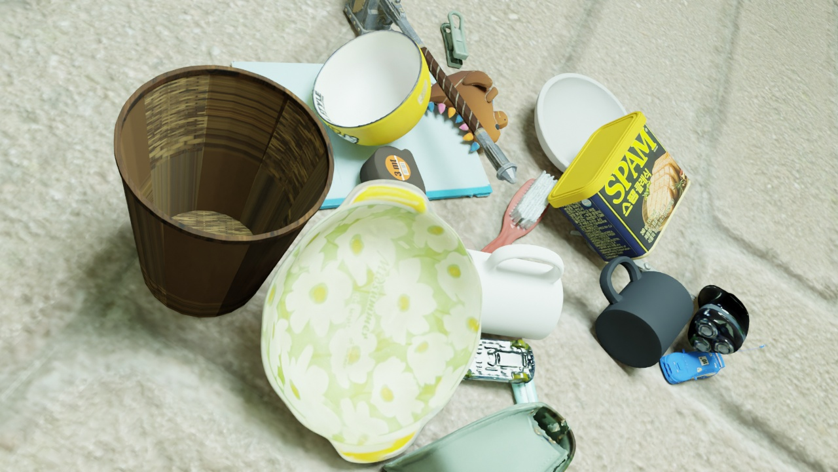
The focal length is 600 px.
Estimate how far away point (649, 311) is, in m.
0.590
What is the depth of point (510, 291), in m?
0.517
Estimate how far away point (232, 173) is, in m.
0.376
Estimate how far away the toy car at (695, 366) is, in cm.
64.4
